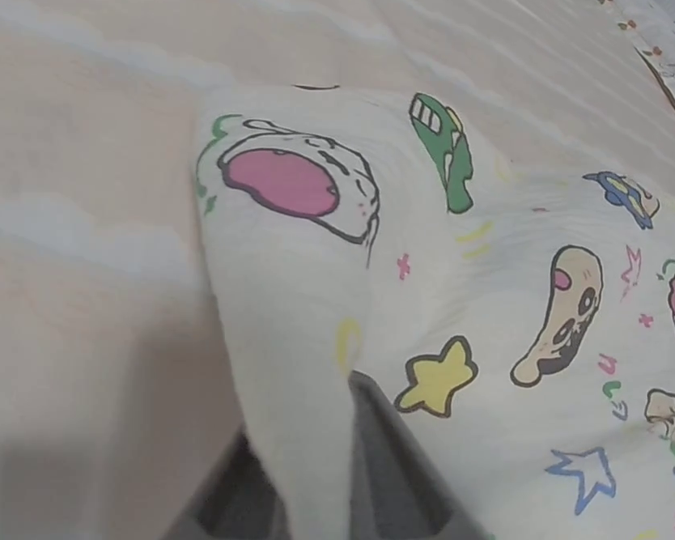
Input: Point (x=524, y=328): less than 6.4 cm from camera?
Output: nope
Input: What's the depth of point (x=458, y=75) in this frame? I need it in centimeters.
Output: 23.3 cm
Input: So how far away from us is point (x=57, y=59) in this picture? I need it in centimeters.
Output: 11.7 cm
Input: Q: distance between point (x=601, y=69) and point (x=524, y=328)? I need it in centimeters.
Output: 51.4 cm
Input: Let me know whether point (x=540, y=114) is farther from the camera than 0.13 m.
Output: yep
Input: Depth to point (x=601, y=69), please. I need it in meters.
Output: 0.448 m
